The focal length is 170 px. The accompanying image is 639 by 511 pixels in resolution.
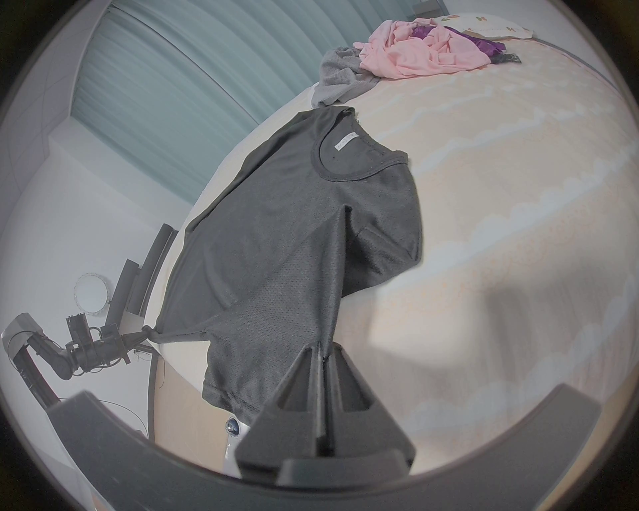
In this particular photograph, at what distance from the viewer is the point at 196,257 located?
0.32 m

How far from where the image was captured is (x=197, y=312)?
0.21 meters

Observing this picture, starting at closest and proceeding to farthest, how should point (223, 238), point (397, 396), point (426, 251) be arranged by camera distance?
point (397, 396) < point (426, 251) < point (223, 238)

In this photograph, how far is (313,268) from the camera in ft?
0.35

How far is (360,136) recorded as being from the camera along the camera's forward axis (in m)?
0.17

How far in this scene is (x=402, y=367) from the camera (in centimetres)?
7.1

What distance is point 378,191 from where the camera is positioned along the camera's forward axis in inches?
4.87

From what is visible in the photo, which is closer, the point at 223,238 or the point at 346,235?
the point at 346,235

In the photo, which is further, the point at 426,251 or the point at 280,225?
the point at 280,225

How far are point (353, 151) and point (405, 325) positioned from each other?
17.2 cm

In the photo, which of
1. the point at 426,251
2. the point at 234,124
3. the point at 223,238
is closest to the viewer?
the point at 426,251

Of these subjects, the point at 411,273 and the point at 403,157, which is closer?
the point at 411,273

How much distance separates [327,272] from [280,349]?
2.58 inches

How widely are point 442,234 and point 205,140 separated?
84.05 inches

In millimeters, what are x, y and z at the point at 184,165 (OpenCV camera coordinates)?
(-1621, -1077, 1589)

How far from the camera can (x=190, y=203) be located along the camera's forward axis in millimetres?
2096

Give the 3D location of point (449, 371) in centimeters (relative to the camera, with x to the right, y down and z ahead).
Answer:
(5.9, 5.3, 5.7)

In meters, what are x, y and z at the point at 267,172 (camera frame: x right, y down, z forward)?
(-0.093, -0.150, 0.287)

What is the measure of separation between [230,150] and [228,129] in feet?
0.78

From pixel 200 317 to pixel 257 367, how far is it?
15.0 cm

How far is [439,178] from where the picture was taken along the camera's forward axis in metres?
0.10

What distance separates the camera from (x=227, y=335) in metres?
0.14

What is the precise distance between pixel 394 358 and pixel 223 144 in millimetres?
2072
